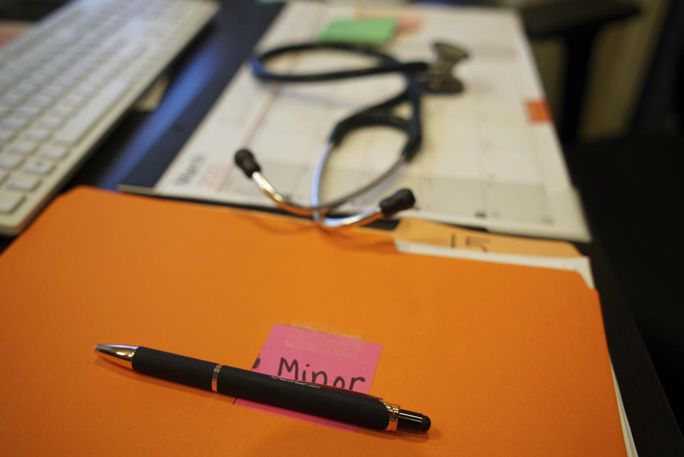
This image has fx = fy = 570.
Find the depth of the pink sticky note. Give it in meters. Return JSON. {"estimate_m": 0.248}
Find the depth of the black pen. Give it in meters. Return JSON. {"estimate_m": 0.231}
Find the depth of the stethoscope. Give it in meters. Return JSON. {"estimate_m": 0.374}
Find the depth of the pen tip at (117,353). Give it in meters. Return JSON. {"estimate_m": 0.241}
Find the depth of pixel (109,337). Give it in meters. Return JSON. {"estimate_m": 0.254}
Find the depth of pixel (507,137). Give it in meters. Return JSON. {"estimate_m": 0.370}
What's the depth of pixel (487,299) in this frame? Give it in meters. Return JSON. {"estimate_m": 0.268}
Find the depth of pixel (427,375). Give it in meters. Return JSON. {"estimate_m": 0.242}
